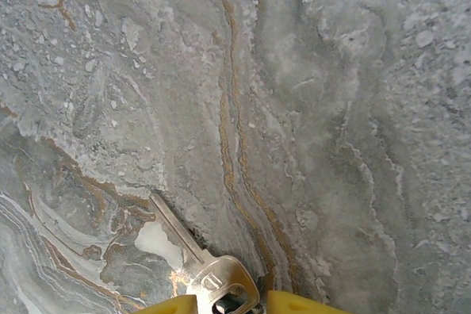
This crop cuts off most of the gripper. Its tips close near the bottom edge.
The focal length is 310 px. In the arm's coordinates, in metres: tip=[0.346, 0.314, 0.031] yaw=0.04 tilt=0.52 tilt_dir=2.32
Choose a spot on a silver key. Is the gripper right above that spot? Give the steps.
Silver key: pixel (212, 277)
Spot straight below the gripper: (243, 294)
Error right in the picture ≈ -0.012 m
Error up in the picture ≈ 0.004 m
Picture right, in the arm's axes = (cos(yaw), sin(yaw)) = (cos(0.04), sin(0.04)) = (0.999, 0.040)
Picture up, in the arm's axes = (-sin(yaw), cos(yaw)) = (-0.040, 0.999)
Move = error right × picture right + error up × picture up = -0.012 × (0.999, 0.040) + 0.004 × (-0.040, 0.999) = (-0.012, 0.004) m
New position = tip + move = (0.346, 0.314) + (-0.012, 0.004) = (0.334, 0.318) m
Length of the move = √((-0.012)² + 0.004²) = 0.013 m
Lined up (within 0.02 m)? 0.013 < 0.02, so yes
